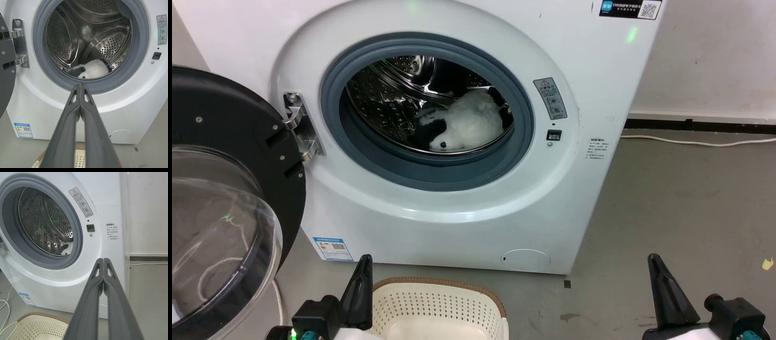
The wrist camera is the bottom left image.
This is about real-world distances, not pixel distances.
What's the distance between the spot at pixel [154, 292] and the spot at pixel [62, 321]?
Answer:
21.3 inches
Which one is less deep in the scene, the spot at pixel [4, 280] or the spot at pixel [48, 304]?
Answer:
the spot at pixel [48, 304]
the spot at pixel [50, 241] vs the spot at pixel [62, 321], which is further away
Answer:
the spot at pixel [50, 241]
